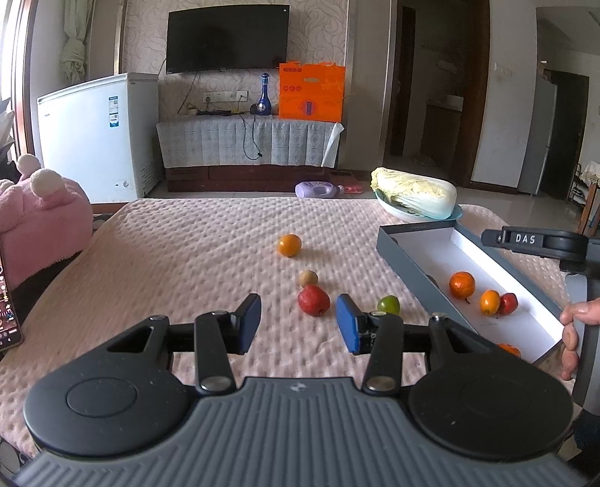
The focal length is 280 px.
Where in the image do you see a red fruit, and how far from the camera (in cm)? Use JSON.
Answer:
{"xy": [508, 304], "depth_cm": 28.8}

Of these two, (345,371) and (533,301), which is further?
(533,301)

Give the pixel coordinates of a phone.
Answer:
[8, 322]

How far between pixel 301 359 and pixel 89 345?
23.5 centimetres

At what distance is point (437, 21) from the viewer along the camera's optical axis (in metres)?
2.443

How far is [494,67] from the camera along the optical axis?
1811mm

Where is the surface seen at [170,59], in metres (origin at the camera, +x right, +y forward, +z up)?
(-0.969, 1.642, 1.322)

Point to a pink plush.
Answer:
(45, 202)

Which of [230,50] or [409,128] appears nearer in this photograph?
[230,50]

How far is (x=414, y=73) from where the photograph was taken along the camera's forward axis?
2.865 meters

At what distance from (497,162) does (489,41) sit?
50.09 inches

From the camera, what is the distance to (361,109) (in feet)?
6.604

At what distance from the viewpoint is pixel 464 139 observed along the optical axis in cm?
234.6

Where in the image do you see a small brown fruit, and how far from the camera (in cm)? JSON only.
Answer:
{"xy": [308, 277], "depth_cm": 34.9}

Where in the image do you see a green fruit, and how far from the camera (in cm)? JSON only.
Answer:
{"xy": [388, 304], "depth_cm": 30.3}

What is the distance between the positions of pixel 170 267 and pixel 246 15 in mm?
2035

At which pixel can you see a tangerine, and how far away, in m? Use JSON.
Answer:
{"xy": [462, 285], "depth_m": 0.320}

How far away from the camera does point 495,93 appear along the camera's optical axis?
76.68 inches

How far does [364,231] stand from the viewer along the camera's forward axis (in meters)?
0.501

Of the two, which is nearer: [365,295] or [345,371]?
[345,371]

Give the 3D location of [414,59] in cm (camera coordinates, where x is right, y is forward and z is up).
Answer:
(142.4, 276.0, 218.0)

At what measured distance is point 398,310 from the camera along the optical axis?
302mm

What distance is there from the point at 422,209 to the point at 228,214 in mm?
394
